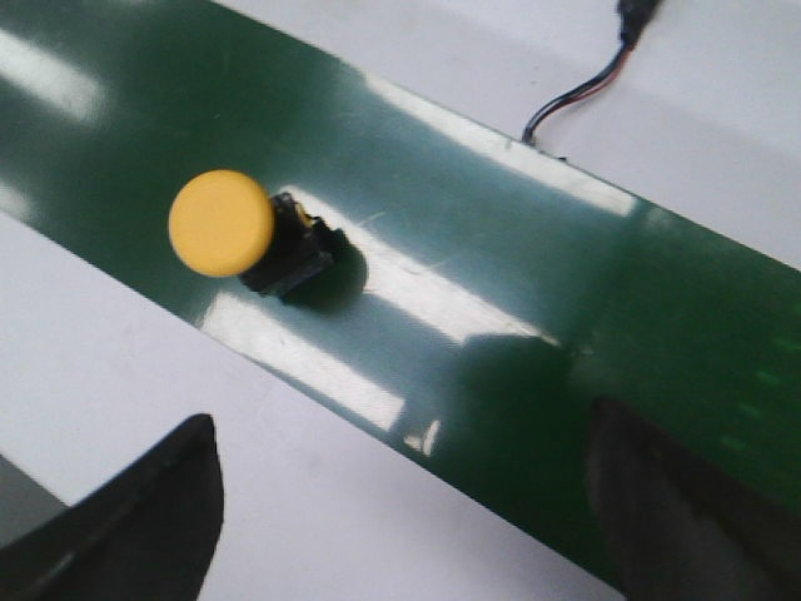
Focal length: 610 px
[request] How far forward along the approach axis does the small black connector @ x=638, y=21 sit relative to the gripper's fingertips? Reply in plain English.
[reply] 25.9 centimeters more.
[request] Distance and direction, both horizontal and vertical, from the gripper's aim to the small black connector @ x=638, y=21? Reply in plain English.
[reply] 12.2 centimeters right and 8.6 centimeters up to line up with the small black connector @ x=638, y=21.
